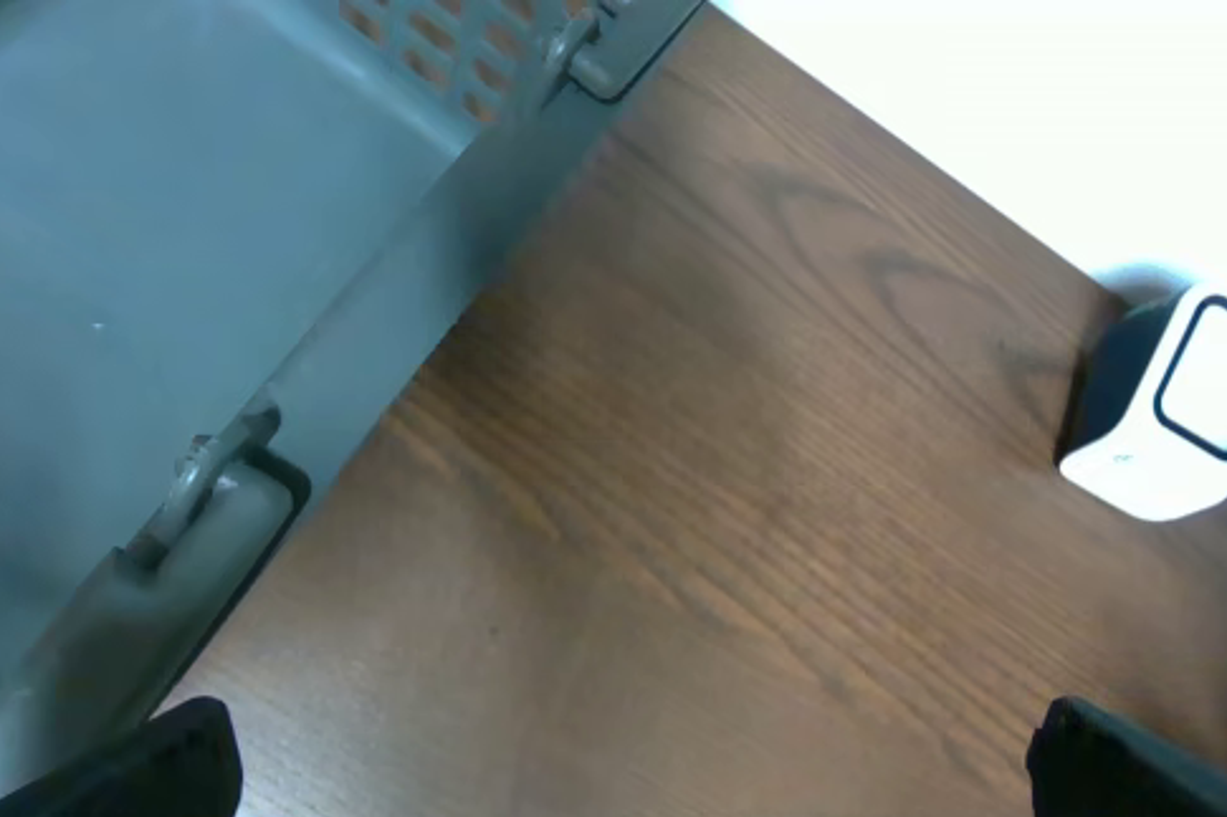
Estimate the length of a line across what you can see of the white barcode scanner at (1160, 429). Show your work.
Actual size ≈ 13.7 cm
Edge pixels: (1125, 509), (1222, 294)
Apparent size = sqrt((1222 - 1125)^2 + (509 - 294)^2) = 236 px
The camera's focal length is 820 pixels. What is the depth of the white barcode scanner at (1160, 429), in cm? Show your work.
Distance = focal length * actual size / apparent size = 820 * 13.7 / 236 = 47.6 cm
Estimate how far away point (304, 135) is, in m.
0.400
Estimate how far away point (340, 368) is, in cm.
12.5
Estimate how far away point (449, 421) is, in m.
0.411
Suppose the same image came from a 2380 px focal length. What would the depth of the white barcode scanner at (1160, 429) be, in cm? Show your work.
Distance = focal length * actual size / apparent size = 2380 * 13.7 / 236 = 138.2 cm
